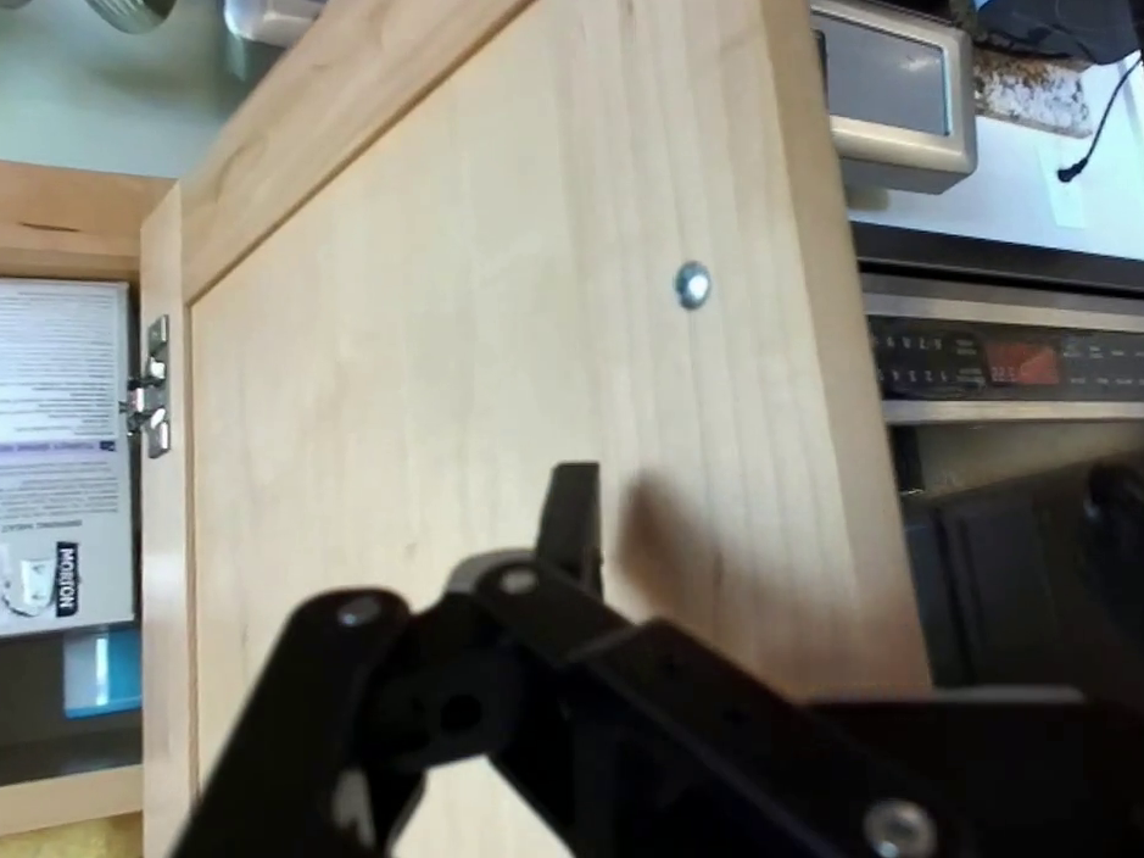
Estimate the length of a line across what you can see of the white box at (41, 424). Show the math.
Physical size ≈ 16.2 cm
Opposite edges: (35, 631), (46, 281)
Apparent size = sqrt((46 - 35)^2 + (631 - 281)^2) = 350 px
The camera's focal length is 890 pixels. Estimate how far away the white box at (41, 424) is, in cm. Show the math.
Distance = focal length * physical size / apparent size = 890 * 16.2 / 350 = 41.2 cm
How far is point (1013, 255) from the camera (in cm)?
60.2
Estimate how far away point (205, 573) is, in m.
0.338
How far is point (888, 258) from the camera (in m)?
0.549
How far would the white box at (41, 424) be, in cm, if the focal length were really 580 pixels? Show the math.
Distance = focal length * physical size / apparent size = 580 * 16.2 / 350 = 26.8 cm
